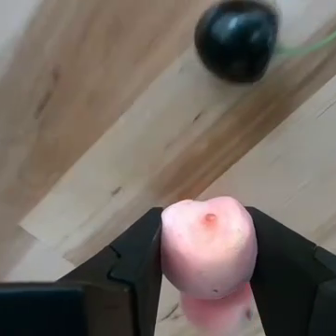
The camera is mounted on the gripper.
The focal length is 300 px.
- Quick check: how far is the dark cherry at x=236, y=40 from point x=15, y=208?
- 4.1 inches
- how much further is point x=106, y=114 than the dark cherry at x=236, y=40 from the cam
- 1.0 inches
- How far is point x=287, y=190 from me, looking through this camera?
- 4.8 inches
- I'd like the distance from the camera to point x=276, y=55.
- 4.1 inches
